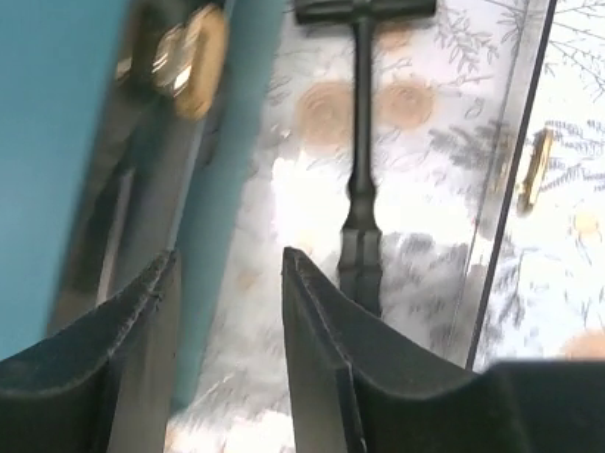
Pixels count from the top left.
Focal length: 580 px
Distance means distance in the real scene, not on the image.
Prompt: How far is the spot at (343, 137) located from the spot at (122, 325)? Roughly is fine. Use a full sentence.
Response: The straight-line distance between the spot at (343, 137) and the spot at (122, 325) is 9 inches.

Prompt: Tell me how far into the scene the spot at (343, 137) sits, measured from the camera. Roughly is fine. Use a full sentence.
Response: From the viewpoint of this photo, the spot at (343, 137) is 13 inches away.

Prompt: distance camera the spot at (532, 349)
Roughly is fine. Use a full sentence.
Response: From the viewpoint of this photo, the spot at (532, 349) is 12 inches away.

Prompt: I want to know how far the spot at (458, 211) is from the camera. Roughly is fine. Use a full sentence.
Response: From where the picture was taken, the spot at (458, 211) is about 12 inches away.

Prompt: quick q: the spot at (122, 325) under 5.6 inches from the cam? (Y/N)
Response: Y.

